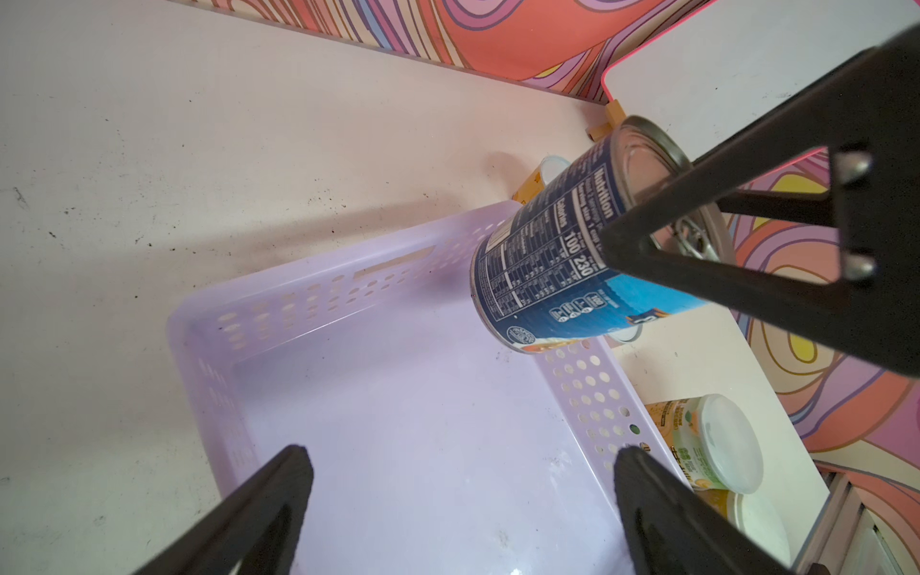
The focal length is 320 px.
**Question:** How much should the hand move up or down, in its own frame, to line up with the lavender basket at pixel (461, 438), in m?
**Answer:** Down 0.138 m

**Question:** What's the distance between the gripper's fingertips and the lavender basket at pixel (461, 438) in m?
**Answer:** 0.183 m

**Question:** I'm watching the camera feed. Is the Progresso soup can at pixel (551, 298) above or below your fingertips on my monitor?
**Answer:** Above

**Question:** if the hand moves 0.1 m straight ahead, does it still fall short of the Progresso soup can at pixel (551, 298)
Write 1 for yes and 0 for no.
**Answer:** 0

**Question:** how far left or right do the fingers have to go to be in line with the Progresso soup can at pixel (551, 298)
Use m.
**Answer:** Right 0.045 m

